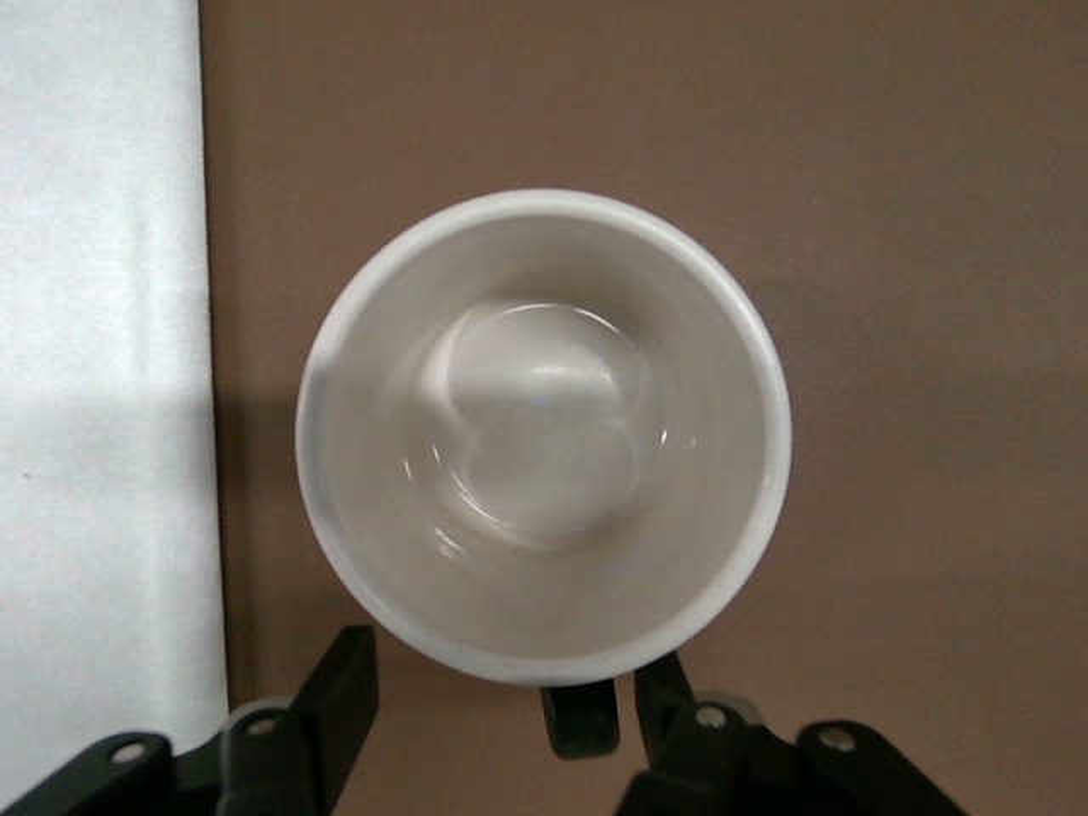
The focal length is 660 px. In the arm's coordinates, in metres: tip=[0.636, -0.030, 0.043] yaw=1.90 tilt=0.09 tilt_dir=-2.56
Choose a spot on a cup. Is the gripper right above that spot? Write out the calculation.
Cup: at (541, 424)
Where the gripper would land: (516, 591)
Gap right in the image ≈ 0.008 m
Gap up in the image ≈ 0.054 m
Image right, in the arm's axes = (cos(yaw), sin(yaw)) = (cos(1.90), sin(1.90)) = (-0.323, 0.946)
Image up, in the arm's axes = (-sin(yaw), cos(yaw)) = (-0.946, -0.323)
Move = gap right × image right + gap up × image up = 0.008 × (-0.323, 0.946) + 0.054 × (-0.946, -0.323) = (-0.054, -0.010) m
Target = tip + move = (0.636, -0.030) + (-0.054, -0.010) = (0.582, -0.040) m
Distance to move = √((-0.054)² + (-0.010)²) = 0.055 m
Lined up (within 0.02 m)? 0.055 ≥ 0.02, so no
